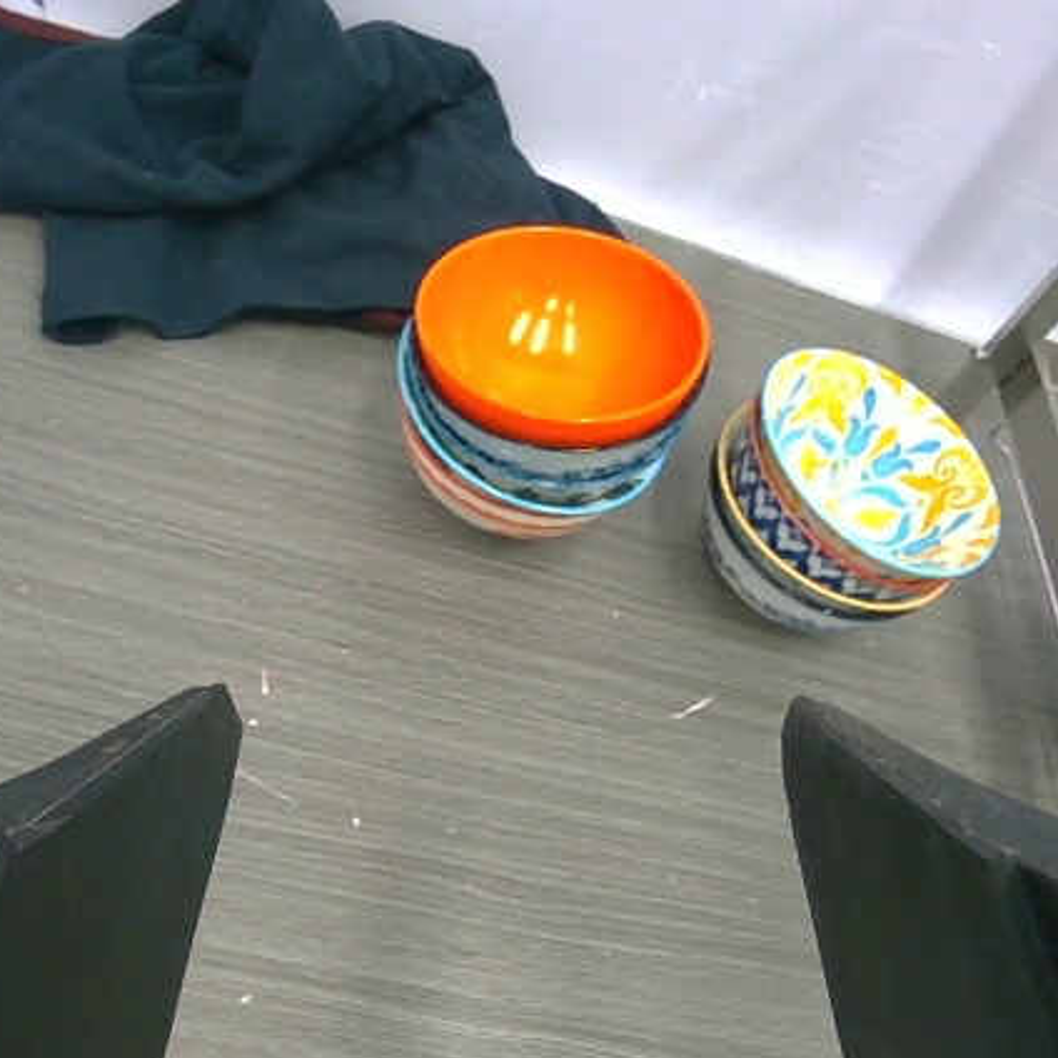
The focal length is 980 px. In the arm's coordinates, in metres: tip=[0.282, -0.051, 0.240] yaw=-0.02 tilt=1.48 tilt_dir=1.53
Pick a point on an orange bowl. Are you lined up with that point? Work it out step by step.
Orange bowl: pixel (562, 338)
Spot straight below the gripper: (329, 1011)
Gap right in the picture ≈ 0.054 m
Gap up in the picture ≈ 0.243 m
Picture right, in the arm's axes = (cos(yaw), sin(yaw)) = (cos(-0.02), sin(-0.02)) = (1.000, -0.020)
Picture up, in the arm's axes = (-sin(yaw), cos(yaw)) = (0.020, 1.000)
Move = gap right × picture right + gap up × picture up = 0.054 × (1.000, -0.020) + 0.243 × (0.020, 1.000) = (0.059, 0.242) m
Target = tip + move = (0.282, -0.051) + (0.059, 0.242) = (0.341, 0.191) m
Distance to move = √(0.059² + 0.242²) = 0.249 m
Lined up (within 0.02 m)? 0.249 ≥ 0.02, so no
